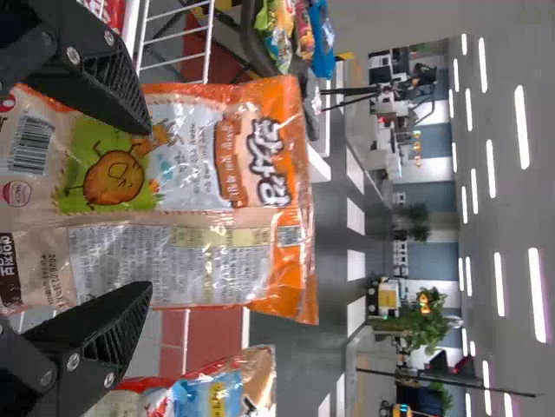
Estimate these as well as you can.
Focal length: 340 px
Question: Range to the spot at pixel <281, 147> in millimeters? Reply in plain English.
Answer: Looks like 226 mm.

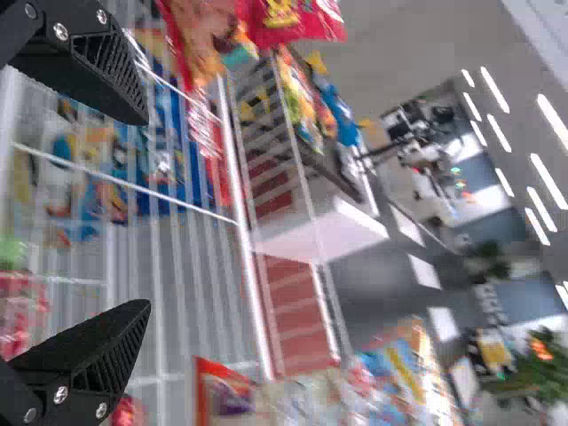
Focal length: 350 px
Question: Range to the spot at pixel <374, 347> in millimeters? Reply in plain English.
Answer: Looks like 278 mm.

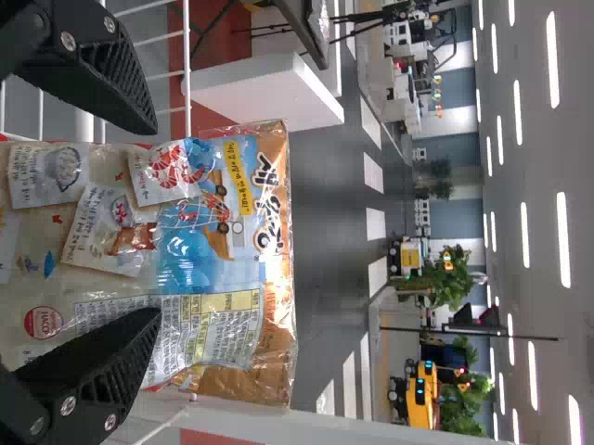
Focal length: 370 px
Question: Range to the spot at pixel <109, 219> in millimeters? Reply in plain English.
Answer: Looks like 169 mm.

